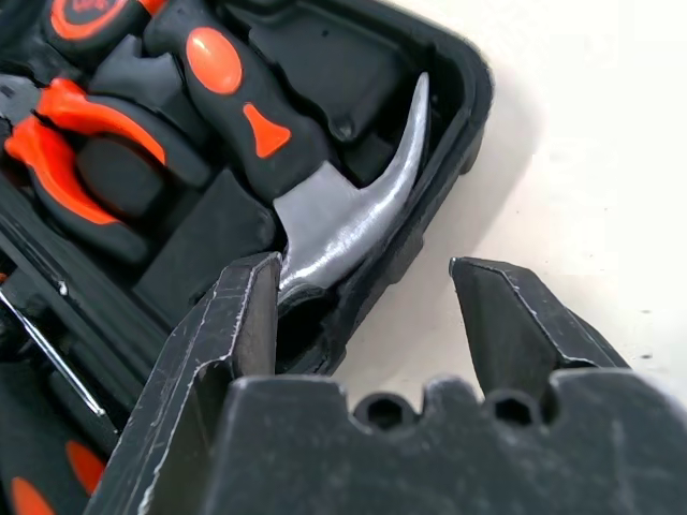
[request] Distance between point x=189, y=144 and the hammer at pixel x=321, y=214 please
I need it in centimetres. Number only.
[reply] 6.2
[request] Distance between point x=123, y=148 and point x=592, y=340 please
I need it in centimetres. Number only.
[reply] 17.0
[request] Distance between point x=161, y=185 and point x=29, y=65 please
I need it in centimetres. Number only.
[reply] 10.6
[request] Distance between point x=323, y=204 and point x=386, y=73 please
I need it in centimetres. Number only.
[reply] 5.1
